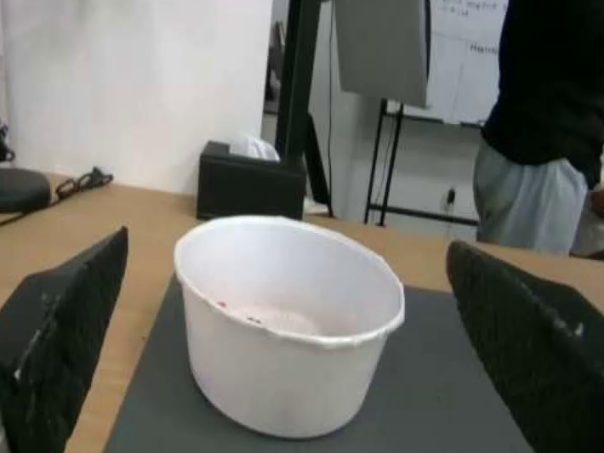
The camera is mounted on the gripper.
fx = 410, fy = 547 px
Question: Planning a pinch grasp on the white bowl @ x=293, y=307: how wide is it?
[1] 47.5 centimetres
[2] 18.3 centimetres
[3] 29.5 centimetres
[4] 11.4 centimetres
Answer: 2

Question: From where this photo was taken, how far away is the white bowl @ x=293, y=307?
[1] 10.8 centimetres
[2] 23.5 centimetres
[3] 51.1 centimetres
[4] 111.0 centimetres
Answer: 3

